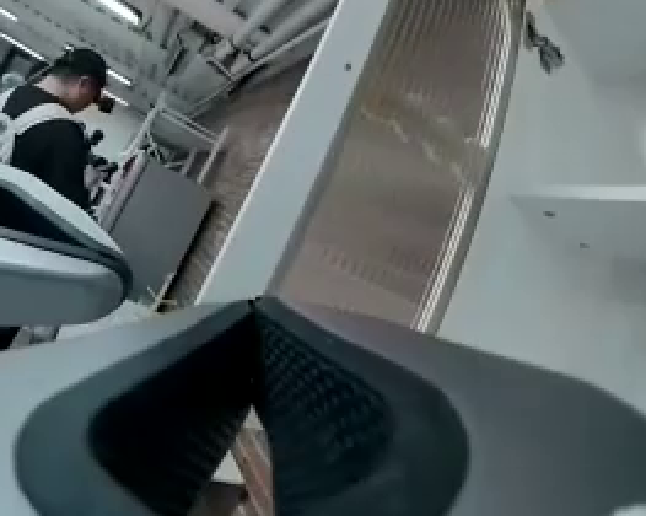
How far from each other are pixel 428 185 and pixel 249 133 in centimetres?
242.3

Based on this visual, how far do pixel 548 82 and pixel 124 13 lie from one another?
336.6 centimetres

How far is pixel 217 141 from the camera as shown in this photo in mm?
2970

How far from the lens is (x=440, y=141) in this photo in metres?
0.387

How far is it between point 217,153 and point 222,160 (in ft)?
0.501

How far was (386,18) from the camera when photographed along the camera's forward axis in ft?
1.058

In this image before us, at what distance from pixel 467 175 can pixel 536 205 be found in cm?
9.6

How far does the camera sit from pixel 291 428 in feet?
0.350

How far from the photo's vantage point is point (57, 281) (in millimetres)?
119

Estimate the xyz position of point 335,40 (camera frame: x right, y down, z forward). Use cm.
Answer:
(1.7, -19.4, 30.2)

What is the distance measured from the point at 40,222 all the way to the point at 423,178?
34.6 cm

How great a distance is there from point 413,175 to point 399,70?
10.9 cm

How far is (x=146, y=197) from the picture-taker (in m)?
2.178

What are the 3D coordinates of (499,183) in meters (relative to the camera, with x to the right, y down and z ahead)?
(0.213, -0.078, 0.434)

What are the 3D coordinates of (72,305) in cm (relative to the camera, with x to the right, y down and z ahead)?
(-9.2, 2.4, 12.7)

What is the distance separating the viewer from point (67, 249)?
0.421ft

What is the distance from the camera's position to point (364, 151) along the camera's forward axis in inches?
13.65

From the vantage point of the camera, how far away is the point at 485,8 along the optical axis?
15.25 inches
